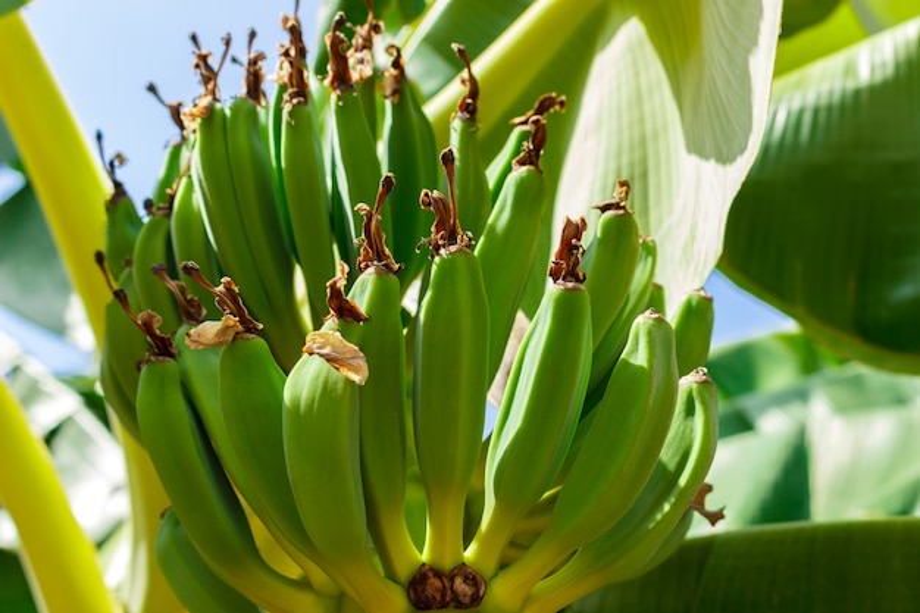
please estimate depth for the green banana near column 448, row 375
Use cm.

67.9 cm

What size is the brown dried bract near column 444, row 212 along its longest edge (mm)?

42 mm

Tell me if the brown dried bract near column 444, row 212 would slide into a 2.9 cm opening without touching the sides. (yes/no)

yes

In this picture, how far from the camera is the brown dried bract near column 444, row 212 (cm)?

69.5 cm

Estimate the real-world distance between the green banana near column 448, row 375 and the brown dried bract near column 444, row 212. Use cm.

7.0 cm

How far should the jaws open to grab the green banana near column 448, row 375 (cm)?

3.1 cm

